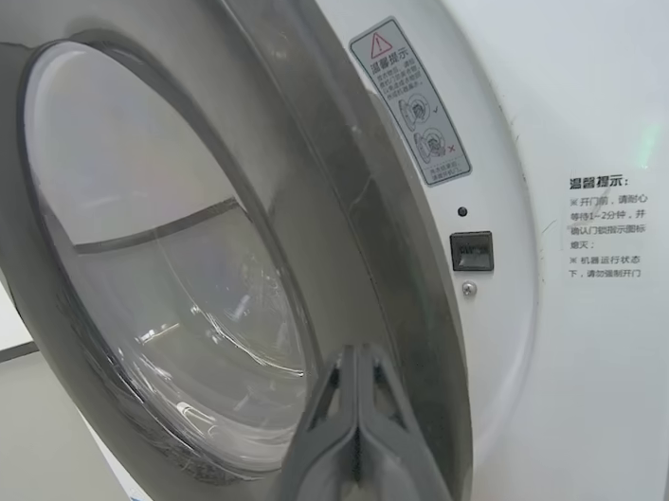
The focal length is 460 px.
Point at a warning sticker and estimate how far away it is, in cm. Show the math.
Location: (382, 49)
Opposite edges: (370, 29), (455, 177)
Apparent size = √((455 - 370)² + (177 - 29)²) = 171 px
Actual size ≈ 8.7 cm
Depth = focal length × actual size / apparent size = 460 × 8.7 / 171 = 23.4 cm
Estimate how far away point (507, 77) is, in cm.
19.8
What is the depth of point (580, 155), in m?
0.20
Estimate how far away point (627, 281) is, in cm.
20.9
